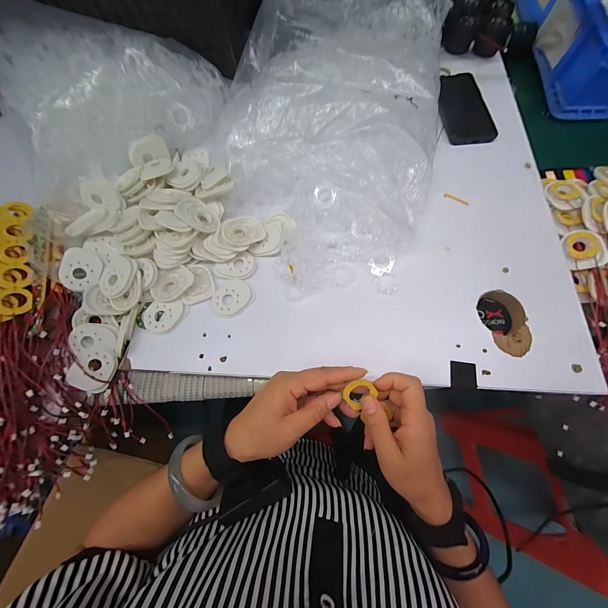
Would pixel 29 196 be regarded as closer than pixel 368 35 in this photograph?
No

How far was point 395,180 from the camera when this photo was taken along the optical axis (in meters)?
0.368

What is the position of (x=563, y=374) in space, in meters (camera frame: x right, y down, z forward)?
(0.322, 0.088, 0.325)

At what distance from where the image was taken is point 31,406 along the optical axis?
1.096 ft

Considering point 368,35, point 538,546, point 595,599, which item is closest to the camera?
point 368,35

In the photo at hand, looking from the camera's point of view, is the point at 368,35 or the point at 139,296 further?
the point at 368,35

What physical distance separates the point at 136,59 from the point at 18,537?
96.3 cm

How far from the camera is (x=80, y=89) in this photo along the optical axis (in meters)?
0.359

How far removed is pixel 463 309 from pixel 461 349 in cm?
5.5

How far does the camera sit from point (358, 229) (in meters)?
0.377

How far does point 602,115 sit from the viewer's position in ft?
1.694

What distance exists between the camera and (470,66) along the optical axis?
1.725 ft

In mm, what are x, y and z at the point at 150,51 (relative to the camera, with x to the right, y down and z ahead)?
(-222, -367, 388)

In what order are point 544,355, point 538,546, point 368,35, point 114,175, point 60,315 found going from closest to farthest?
point 544,355, point 60,315, point 114,175, point 368,35, point 538,546

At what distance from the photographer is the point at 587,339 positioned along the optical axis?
0.338 meters

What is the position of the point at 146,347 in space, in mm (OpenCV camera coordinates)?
(-208, 58, 354)

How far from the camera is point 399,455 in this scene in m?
0.248

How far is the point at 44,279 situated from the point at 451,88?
0.731 meters

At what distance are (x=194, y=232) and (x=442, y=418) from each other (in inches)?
39.31

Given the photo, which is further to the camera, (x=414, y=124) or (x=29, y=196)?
(x=29, y=196)

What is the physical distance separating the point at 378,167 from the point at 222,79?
327 millimetres

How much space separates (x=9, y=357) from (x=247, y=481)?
32.9 centimetres

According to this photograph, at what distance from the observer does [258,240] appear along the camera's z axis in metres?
0.381
